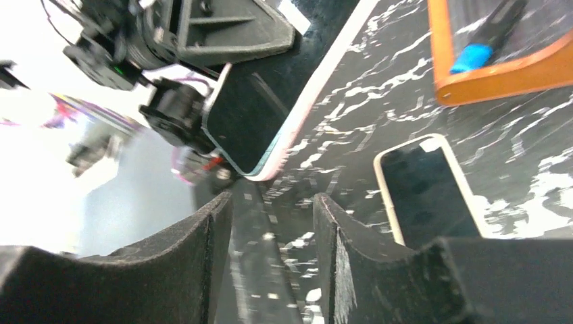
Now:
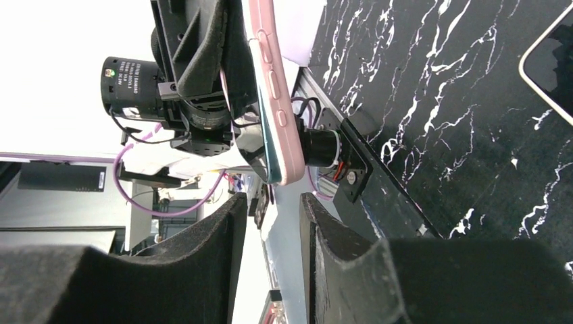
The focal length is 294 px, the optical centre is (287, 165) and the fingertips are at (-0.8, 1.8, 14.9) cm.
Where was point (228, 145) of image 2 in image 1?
[132, 86]
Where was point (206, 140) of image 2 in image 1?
[118, 71]
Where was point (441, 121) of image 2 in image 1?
[317, 165]
